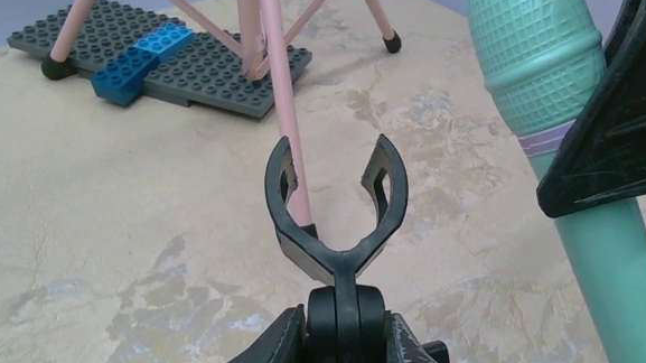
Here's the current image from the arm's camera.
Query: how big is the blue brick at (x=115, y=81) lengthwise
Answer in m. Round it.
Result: Best guess, 0.07 meters.
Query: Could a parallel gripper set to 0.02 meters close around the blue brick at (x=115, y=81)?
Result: No.
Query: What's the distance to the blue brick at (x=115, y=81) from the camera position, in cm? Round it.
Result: 45 centimeters.
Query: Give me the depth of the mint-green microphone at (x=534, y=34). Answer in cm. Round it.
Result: Approximately 17 centimeters.
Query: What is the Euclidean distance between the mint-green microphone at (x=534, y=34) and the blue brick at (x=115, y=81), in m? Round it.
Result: About 0.41 meters apart.
